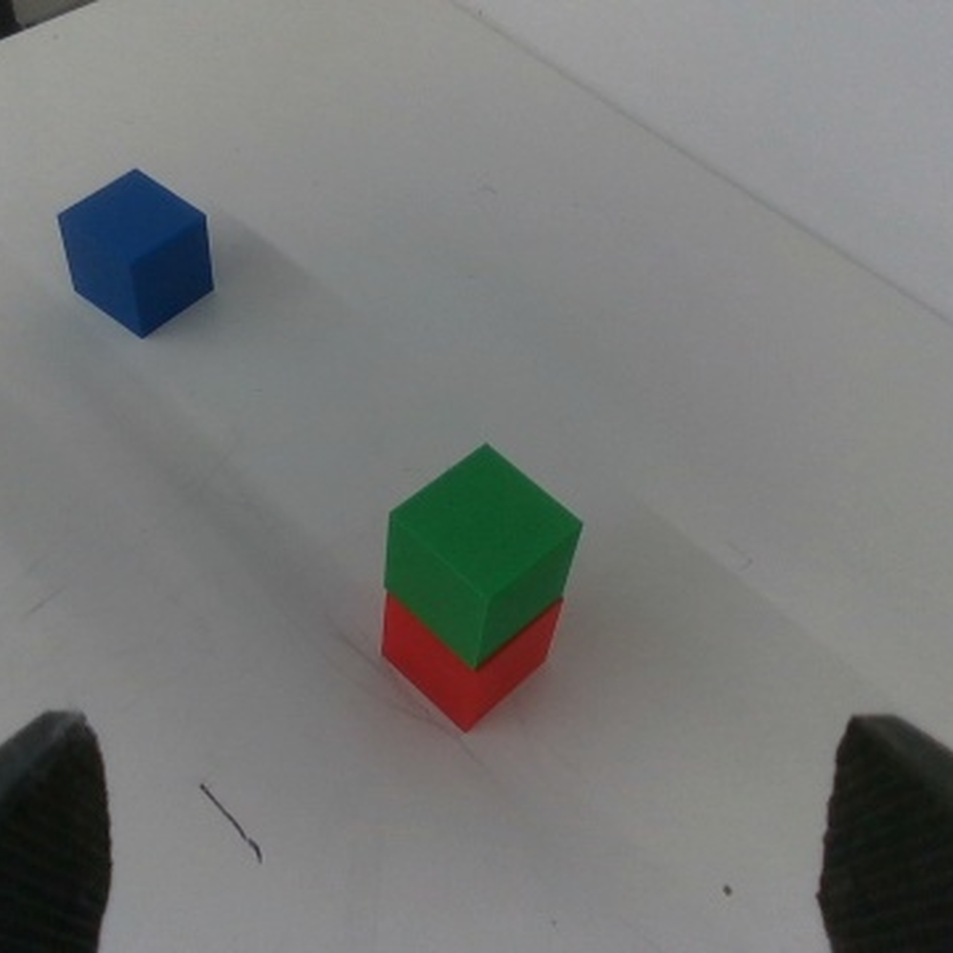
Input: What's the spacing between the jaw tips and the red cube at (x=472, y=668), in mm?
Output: 331 mm, roughly.
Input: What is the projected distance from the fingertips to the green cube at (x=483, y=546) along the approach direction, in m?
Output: About 0.279 m.
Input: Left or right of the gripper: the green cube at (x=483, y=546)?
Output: I'm going with right.
